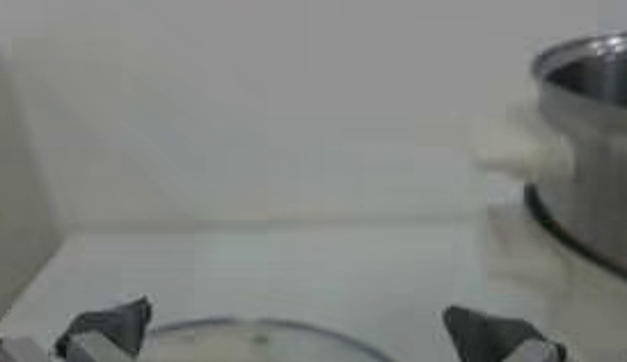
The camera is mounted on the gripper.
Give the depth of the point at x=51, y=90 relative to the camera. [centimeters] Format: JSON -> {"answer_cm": 75.2}
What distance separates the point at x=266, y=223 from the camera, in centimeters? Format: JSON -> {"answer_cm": 77.8}
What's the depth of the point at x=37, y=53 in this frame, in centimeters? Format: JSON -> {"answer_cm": 74.0}
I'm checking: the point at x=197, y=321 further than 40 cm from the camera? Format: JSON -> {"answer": true}
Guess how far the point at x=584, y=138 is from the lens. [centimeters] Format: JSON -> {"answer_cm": 35.8}
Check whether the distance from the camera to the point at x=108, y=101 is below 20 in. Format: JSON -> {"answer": false}
